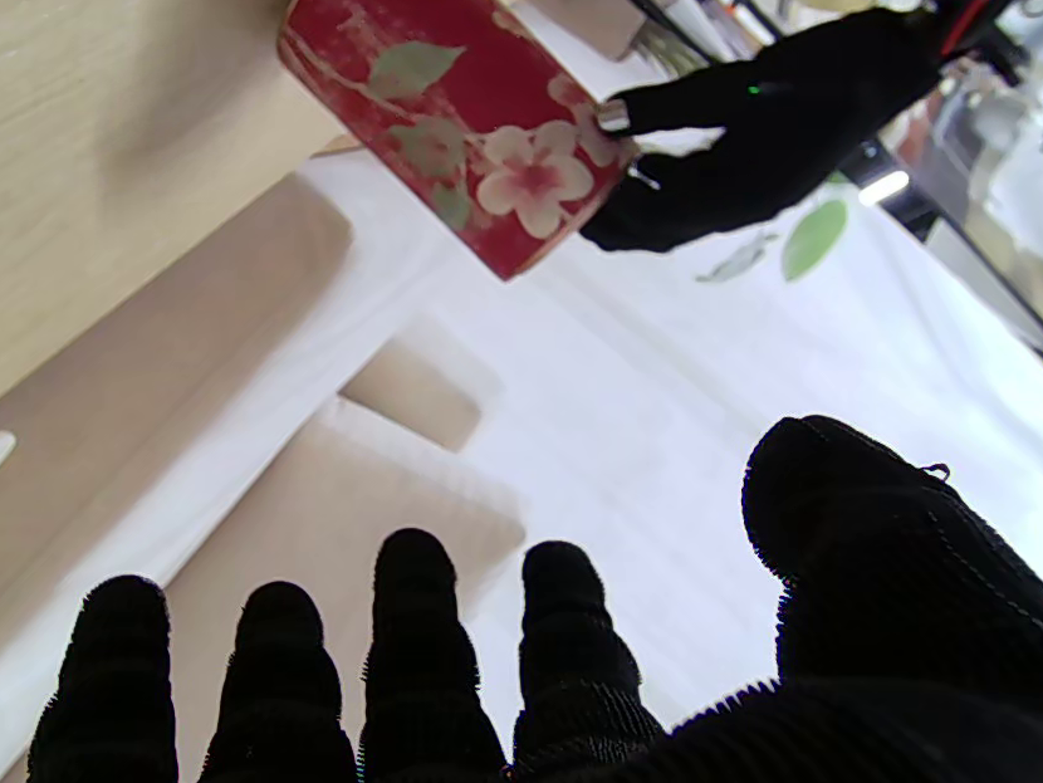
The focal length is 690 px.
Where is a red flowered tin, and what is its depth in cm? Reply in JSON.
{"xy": [406, 48], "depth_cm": 31.1}
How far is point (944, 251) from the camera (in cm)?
120.5
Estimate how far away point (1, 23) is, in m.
0.22
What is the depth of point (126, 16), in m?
0.27
